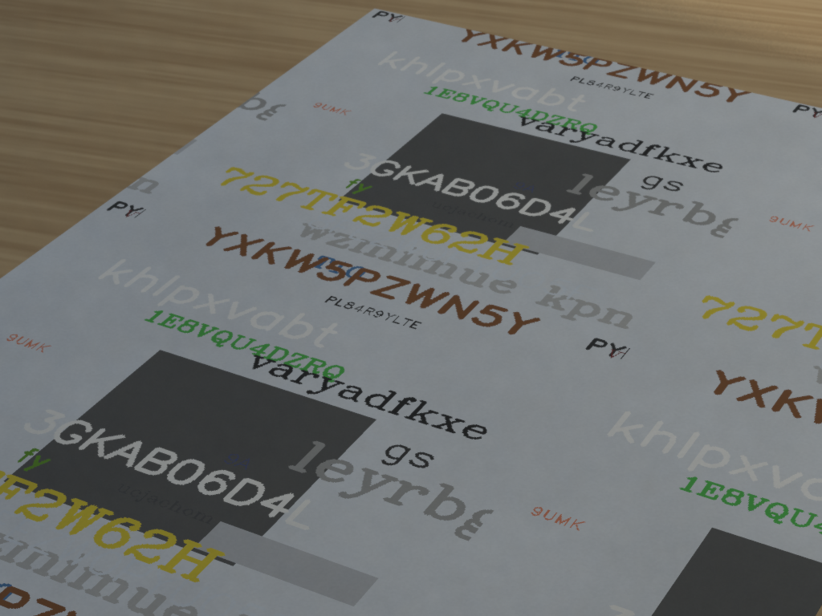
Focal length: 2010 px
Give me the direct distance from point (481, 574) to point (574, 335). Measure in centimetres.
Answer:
8.6 cm
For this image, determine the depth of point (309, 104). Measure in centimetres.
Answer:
55.1 cm
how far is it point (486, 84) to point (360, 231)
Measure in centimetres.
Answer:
8.8 cm
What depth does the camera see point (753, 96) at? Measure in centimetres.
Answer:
55.3 cm
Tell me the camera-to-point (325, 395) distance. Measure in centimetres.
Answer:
43.3 cm
